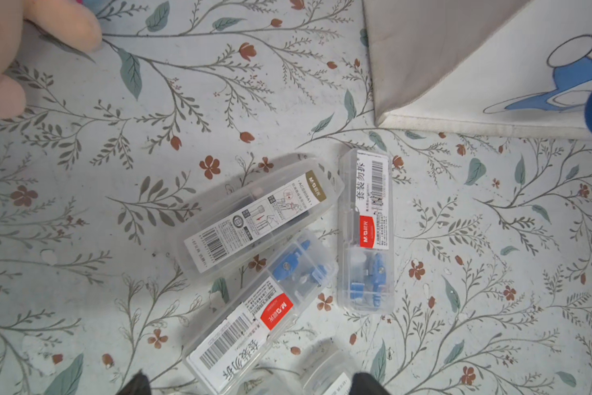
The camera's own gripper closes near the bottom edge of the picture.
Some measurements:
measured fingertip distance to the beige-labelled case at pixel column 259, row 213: 5.2 in
